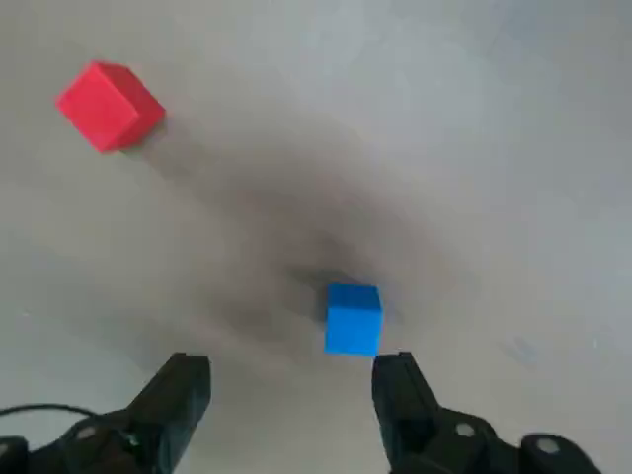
The difference in camera distance, the blue magnetic block located at (353, 317) minus the red magnetic block located at (109, 105), is 4.3 cm.
The difference in camera distance, the spot at (480, 397) minus the spot at (317, 37), is 8.4 cm.
The difference in camera distance, the spot at (552, 381) minus the spot at (560, 184), is 5.2 cm.
The difference in camera distance, the spot at (131, 231) minus the spot at (215, 17), is 4.8 cm.
The spot at (586, 216) has a depth from the camera of 25.5 cm.
The straight-line distance between the spot at (131, 231) and the red magnetic block located at (109, 105) is 9.8 cm.
